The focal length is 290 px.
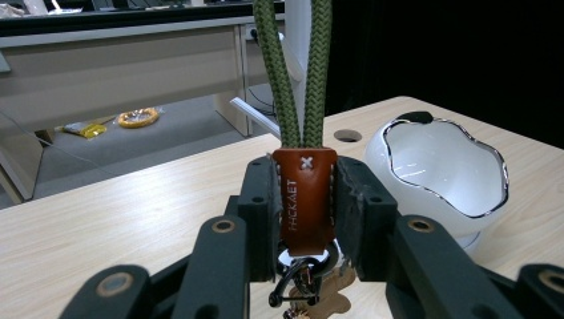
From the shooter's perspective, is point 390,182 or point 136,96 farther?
point 136,96

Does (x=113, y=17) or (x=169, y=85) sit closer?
(x=113, y=17)

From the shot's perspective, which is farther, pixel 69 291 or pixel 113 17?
pixel 113 17

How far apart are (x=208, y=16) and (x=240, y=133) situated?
0.743 metres

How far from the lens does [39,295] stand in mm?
258

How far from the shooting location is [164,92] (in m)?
1.378

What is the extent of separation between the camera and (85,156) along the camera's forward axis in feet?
5.226

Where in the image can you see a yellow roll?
(139,117)

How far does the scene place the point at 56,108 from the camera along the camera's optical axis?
1.207m

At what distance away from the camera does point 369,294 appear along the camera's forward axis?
25.6 centimetres

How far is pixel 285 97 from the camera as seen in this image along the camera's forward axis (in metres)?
0.088

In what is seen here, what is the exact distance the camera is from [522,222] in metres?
0.324

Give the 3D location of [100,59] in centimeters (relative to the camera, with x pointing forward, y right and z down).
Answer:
(118.0, -74.9, -41.5)

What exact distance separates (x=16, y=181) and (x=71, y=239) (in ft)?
4.331

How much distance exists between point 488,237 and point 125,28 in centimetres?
123.6

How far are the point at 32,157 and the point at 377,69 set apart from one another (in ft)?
5.848

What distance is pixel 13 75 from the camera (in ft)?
3.559

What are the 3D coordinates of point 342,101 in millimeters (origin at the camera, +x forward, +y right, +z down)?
(1569, 328, -316)
